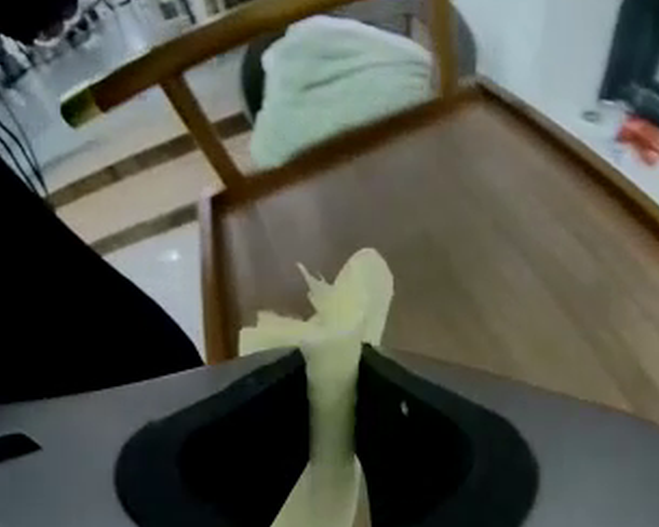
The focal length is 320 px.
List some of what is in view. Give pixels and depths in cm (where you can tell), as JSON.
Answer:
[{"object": "cloth", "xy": [340, 316]}, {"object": "long brown board", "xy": [536, 223], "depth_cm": 19.5}]

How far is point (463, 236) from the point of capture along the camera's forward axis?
0.207 m

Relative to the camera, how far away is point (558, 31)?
0.427m

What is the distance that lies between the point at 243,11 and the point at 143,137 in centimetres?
143.3

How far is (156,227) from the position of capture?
1189mm

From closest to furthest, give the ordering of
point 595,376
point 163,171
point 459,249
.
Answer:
point 595,376, point 459,249, point 163,171

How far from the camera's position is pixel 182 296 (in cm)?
107.5

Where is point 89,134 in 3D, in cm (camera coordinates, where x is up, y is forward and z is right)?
(64.8, 146.9, -134.0)

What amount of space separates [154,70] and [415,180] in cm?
21.1

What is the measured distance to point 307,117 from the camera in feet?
1.882

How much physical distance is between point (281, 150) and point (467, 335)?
518 mm

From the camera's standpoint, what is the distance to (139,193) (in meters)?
1.247

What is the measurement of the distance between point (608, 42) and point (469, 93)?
0.596 metres

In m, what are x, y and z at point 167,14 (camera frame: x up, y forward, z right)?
(2.176, 2.208, -1.507)

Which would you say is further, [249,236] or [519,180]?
[249,236]

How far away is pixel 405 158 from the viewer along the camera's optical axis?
0.253 metres

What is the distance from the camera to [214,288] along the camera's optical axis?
22.6 cm

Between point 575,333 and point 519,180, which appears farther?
point 519,180
